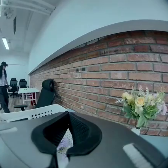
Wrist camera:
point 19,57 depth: 76.3in.
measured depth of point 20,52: 74.9in.
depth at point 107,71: 16.3in.
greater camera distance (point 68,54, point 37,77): Point 37,77.
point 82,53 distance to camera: 20.3in.
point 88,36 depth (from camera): 13.9in.
